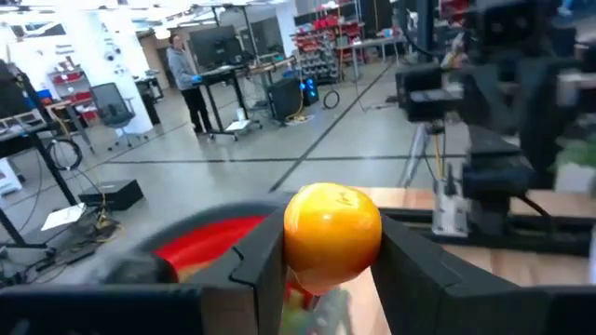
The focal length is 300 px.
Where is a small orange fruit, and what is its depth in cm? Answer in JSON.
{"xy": [331, 215], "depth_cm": 8.5}
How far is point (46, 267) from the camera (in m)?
2.25
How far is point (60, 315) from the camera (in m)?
0.04
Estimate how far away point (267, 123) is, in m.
4.61
